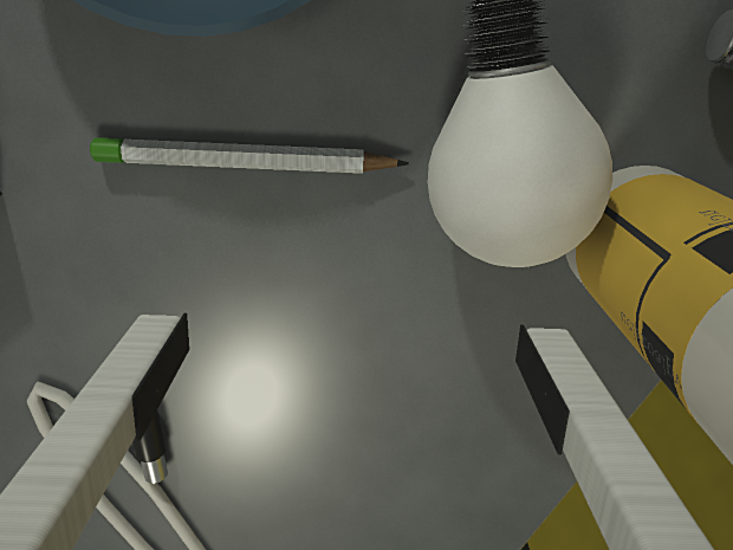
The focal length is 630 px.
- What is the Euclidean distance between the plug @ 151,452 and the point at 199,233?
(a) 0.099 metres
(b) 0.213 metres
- a
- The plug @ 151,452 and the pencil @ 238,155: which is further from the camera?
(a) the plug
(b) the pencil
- a
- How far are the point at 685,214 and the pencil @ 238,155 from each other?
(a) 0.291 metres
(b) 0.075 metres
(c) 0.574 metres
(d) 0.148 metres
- d
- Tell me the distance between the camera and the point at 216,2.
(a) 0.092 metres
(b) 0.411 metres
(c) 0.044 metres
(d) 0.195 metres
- d
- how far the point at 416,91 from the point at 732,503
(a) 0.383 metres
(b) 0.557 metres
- b
